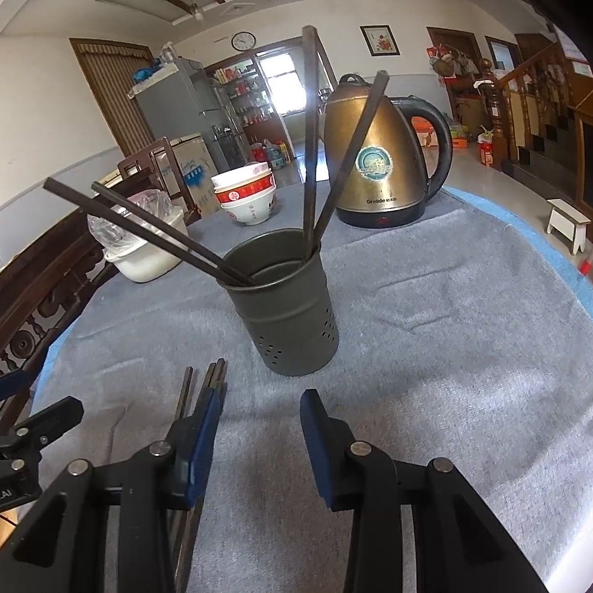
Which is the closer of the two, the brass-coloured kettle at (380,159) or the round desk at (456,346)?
round desk
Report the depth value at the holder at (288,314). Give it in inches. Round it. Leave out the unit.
8
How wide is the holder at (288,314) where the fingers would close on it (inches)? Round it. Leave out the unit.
3
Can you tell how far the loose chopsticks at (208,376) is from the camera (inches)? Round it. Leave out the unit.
10
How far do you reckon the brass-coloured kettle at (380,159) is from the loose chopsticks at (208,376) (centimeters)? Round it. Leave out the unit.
35
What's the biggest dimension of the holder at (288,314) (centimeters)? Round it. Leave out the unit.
12
